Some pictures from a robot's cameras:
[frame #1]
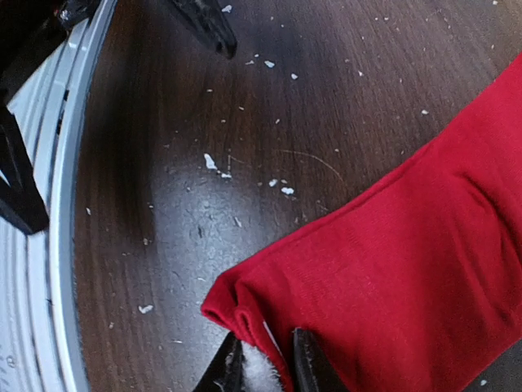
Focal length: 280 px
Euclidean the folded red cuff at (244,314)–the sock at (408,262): 5.7 cm
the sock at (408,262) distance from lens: 8.4 cm
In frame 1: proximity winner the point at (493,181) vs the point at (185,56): The point at (493,181)
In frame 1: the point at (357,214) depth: 9.5 cm
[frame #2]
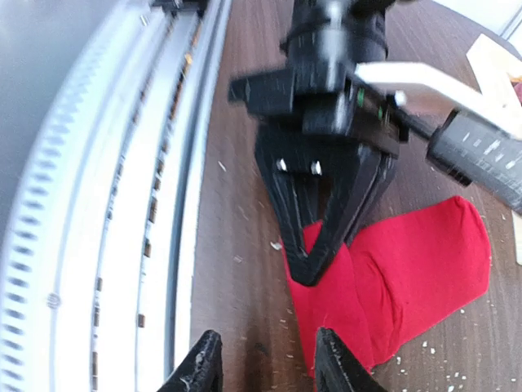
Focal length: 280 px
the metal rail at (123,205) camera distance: 16.6 cm
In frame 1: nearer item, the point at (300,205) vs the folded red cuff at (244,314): The folded red cuff at (244,314)
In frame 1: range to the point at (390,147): 10.6 cm
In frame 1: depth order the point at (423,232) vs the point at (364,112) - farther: The point at (364,112)
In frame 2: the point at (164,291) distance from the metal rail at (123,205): 6.4 cm
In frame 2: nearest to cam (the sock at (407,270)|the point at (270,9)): The sock at (407,270)
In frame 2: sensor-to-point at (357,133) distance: 10.0 cm
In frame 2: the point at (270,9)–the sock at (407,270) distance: 30.7 cm
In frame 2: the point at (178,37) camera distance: 24.1 cm
